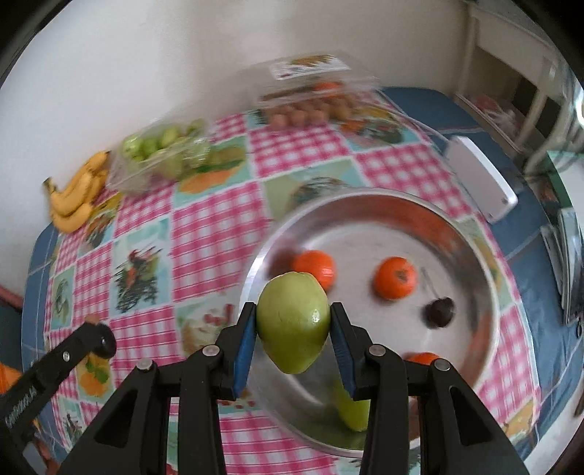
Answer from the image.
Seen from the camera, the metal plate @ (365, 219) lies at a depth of 21.1 cm.
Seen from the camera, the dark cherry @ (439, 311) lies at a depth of 15.8 cm.
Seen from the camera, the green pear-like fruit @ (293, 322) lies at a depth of 9.8 cm.
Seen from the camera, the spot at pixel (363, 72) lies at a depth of 22.4 cm.
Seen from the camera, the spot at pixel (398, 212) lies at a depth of 20.0 cm.
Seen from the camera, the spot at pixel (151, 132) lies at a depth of 30.1 cm.
